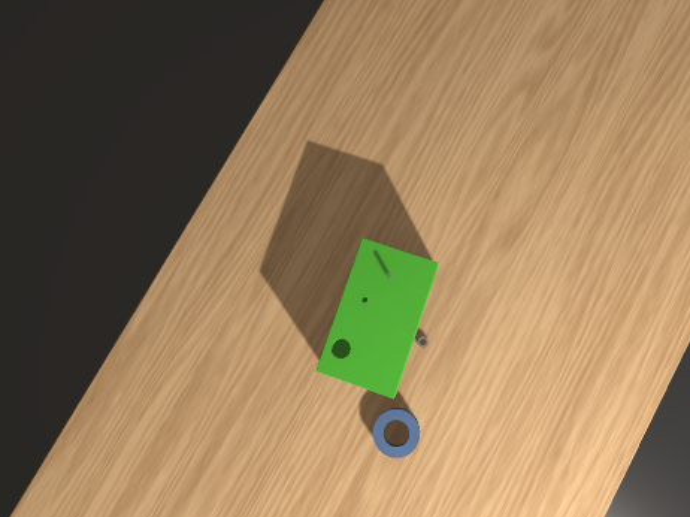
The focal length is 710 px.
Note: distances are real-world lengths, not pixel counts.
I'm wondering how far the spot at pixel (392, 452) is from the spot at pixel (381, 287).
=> Roughly 20.3 cm.
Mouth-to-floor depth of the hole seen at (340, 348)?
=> Roughly 1.3 cm.
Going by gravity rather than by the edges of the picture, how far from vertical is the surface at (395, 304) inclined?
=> Roughly 90 degrees.
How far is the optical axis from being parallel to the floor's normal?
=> Roughly 9 degrees.
